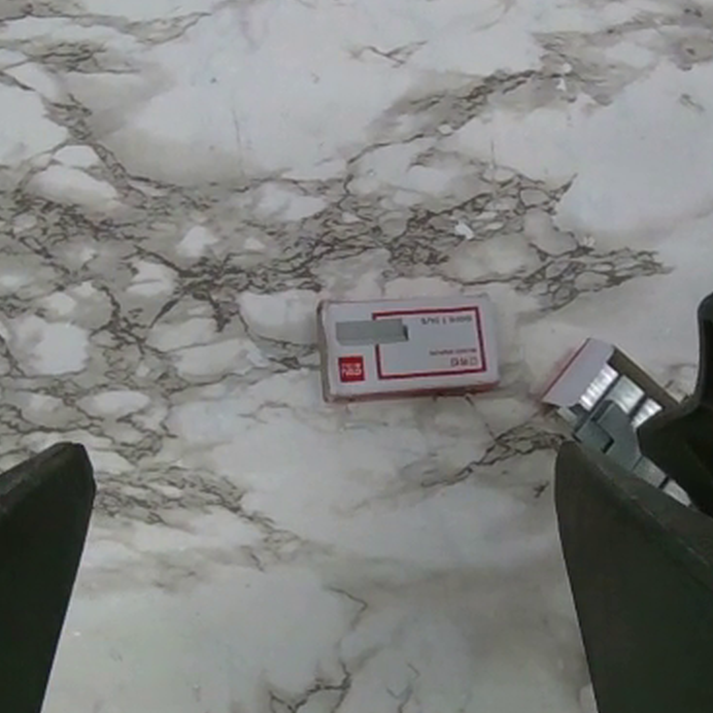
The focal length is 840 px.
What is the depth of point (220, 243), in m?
0.345
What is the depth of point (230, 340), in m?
0.336
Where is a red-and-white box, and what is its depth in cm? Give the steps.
Pixel: (407, 346)
Edges: (322, 352), (496, 344)
Size in the image = √((496 − 322)² + (352 − 344)²) = 174 px
Real size ≈ 6.9 cm
Depth = focal length × real size ÷ size in the image = 840 × 6.9 ÷ 174 = 33.3 cm
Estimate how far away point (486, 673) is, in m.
0.320
